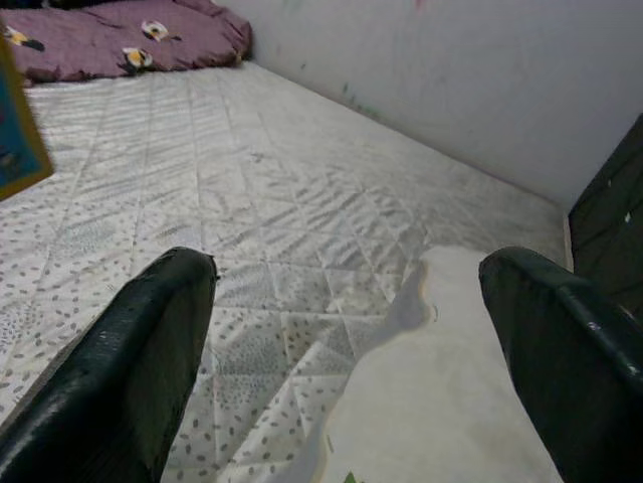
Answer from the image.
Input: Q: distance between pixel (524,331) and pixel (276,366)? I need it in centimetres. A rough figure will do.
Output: ~45 cm
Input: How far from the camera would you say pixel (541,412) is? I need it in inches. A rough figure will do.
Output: ~3 in
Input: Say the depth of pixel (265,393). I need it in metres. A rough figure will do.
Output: ~0.47 m
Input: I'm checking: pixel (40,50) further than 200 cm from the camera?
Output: No
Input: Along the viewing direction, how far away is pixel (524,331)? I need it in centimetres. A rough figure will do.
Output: ~8 cm
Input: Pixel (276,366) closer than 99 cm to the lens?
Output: Yes
